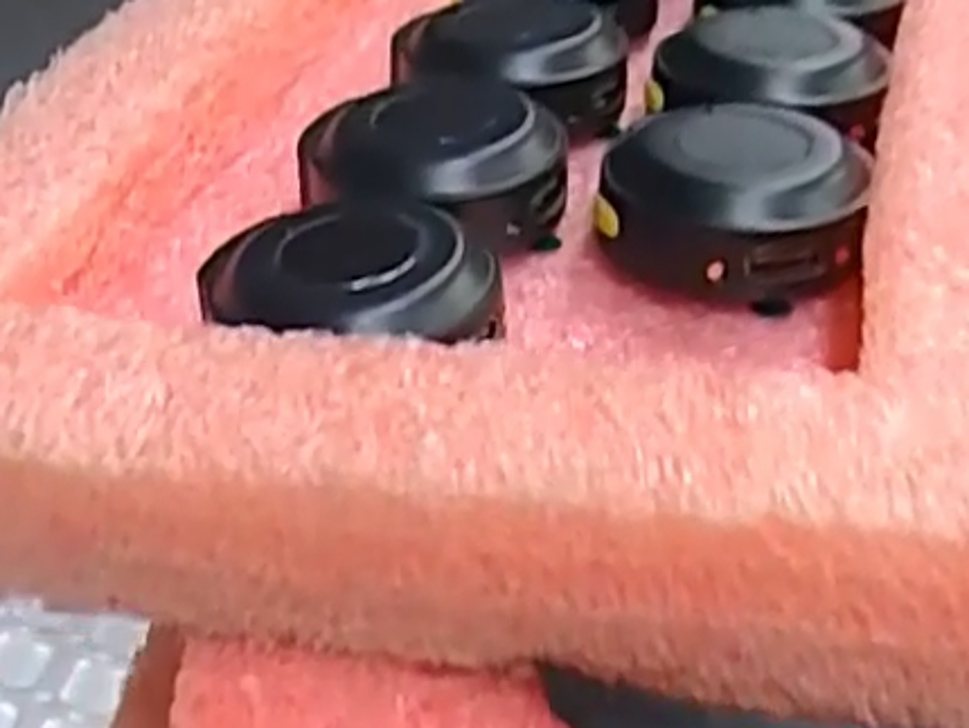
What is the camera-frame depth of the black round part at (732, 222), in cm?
15.3
